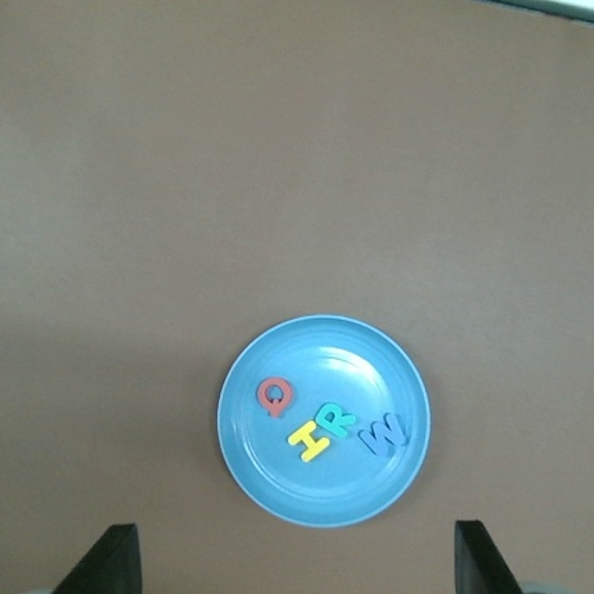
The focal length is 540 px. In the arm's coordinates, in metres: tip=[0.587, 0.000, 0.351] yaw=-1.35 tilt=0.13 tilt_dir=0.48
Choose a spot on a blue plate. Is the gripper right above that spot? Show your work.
Blue plate: at (323, 411)
Spot straight below the gripper: (332, 400)
Offset right in the image ≈ -0.008 m
Offset up in the image ≈ -0.010 m
Image right, in the arm's axes = (cos(yaw), sin(yaw)) = (cos(-1.35), sin(-1.35)) = (0.219, -0.976)
Image up, in the arm's axes = (-sin(yaw), cos(yaw)) = (0.976, 0.219)
Move = offset right · image right + offset up · image up = -0.008 · (0.219, -0.976) + (-0.010) · (0.976, 0.219) = (-0.012, 0.006) m
New position = tip + move = (0.587, 0.000) + (-0.012, 0.006) = (0.575, 0.006) m
Distance to move = √((-0.012)² + 0.006²) = 0.013 m
Lined up (within 0.02 m)? 0.013 < 0.02, so yes
